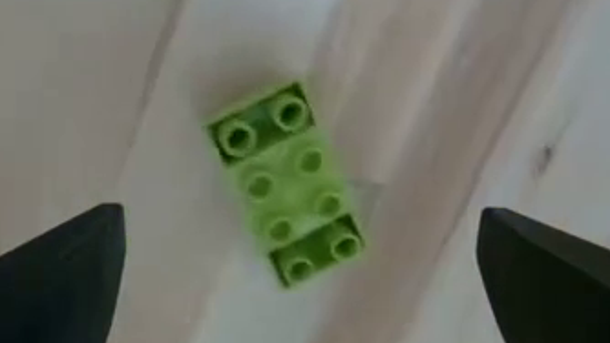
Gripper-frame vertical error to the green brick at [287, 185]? Down: 2 cm.
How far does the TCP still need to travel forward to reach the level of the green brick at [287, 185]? 6 cm.
